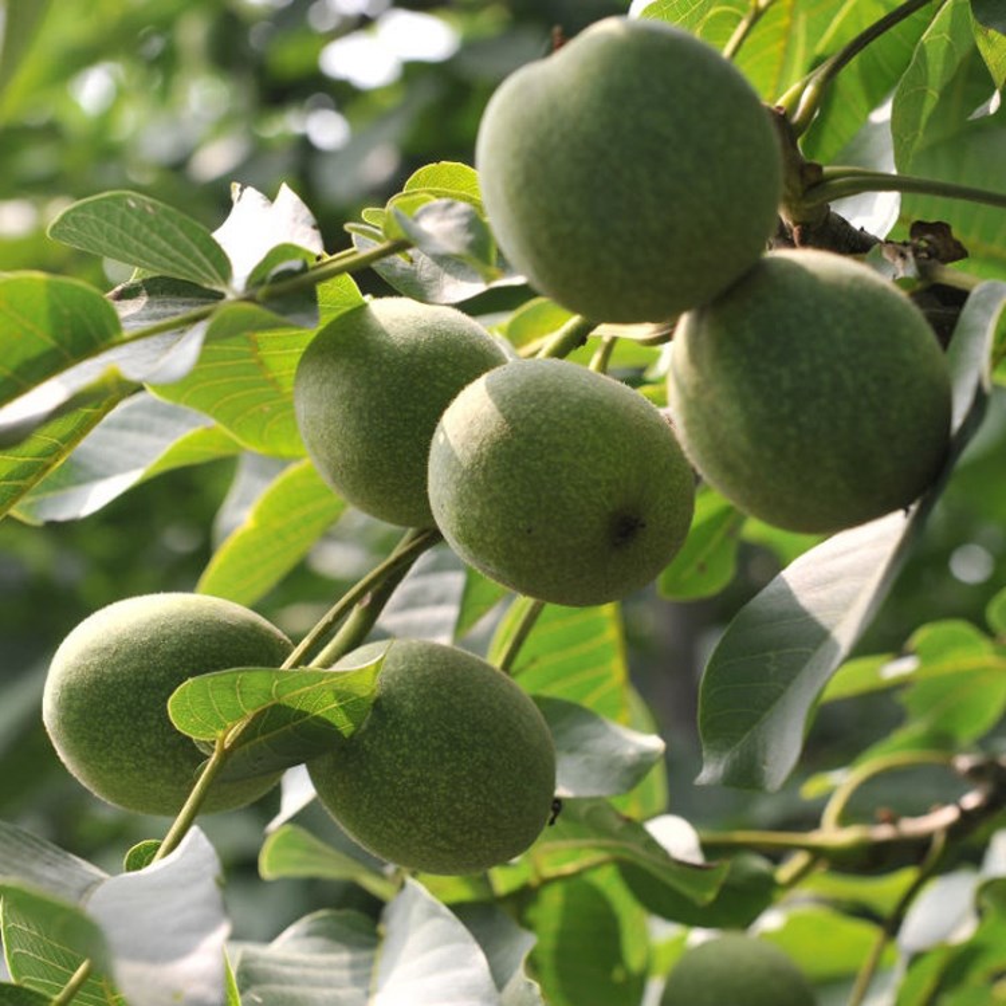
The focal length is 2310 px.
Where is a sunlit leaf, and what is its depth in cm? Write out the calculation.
Location: (604, 845)
Edges: (496, 867), (727, 867)
Apparent size = 727 - 496 = 231 px
True size ≈ 5.0 cm
Depth = focal length * true size / apparent size = 2310 * 5.0 / 231 = 50.0 cm
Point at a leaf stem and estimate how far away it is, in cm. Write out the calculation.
Location: (267, 291)
Edges: (77, 361), (407, 243)
Apparent size = sqrt((407 - 77)^2 + (361 - 243)^2) = 350 px
True size ≈ 5.9 cm
Depth = focal length * true size / apparent size = 2310 * 5.9 / 350 = 38.9 cm
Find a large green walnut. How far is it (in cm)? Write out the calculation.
Location: (631, 171)
Edges: (486, 112), (773, 232)
Apparent size = sqrt((773 - 486)^2 + (232 - 112)^2) = 311 px
True size ≈ 4.8 cm
Depth = focal length * true size / apparent size = 2310 * 4.8 / 311 = 35.7 cm
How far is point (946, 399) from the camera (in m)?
0.360
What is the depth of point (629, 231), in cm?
35.2
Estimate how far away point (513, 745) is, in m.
0.410
